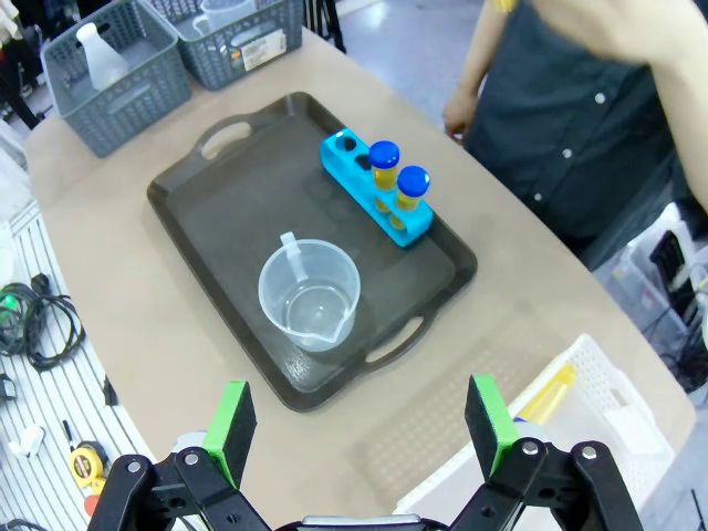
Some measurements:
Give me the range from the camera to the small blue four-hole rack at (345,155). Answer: 49 cm
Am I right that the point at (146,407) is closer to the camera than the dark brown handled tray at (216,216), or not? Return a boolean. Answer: true
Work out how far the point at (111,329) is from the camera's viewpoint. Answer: 47 cm
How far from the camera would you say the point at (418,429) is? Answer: 43 cm
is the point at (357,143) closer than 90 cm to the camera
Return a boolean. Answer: true
